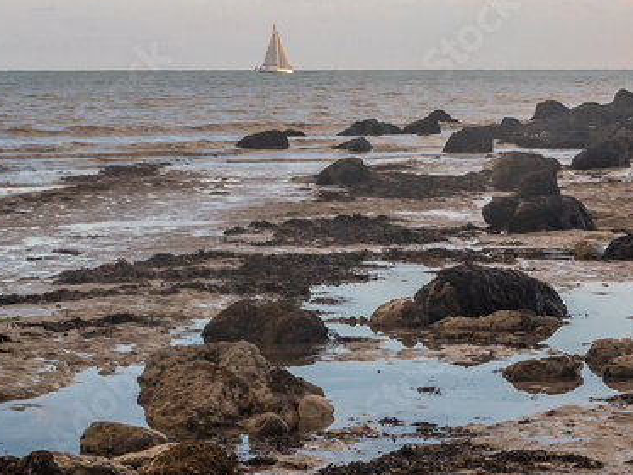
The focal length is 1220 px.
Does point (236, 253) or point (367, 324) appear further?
point (236, 253)

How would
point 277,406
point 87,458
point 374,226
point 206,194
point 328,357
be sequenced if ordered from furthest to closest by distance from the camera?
point 206,194, point 374,226, point 328,357, point 277,406, point 87,458

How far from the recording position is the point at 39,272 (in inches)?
730

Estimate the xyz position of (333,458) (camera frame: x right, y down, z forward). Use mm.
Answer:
(118, 1675, 9467)

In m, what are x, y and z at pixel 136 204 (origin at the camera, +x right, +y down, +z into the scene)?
(-4.24, -0.78, 28.50)

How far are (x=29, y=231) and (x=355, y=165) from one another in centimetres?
1152

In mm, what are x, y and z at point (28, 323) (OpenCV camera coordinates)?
(-3393, 1007, 14235)

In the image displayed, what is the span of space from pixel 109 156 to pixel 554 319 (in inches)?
1283

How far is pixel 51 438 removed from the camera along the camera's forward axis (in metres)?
10.0

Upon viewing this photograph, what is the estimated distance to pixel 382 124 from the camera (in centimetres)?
6292

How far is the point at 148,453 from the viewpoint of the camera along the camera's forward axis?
336 inches

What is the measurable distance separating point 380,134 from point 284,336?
156 feet

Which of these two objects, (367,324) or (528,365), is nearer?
(528,365)

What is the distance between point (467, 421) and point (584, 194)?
20.6 metres

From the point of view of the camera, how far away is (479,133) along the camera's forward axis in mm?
49417

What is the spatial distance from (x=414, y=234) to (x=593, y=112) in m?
35.0

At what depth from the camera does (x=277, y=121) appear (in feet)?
240

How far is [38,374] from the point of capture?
12.1 m

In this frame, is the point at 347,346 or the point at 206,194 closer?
the point at 347,346

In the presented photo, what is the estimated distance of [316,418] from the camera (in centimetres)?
1045

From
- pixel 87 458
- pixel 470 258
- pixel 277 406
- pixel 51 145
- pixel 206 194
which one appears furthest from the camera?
pixel 51 145

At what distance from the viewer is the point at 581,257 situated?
19689 mm

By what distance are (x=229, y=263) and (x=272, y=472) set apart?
10.2 m
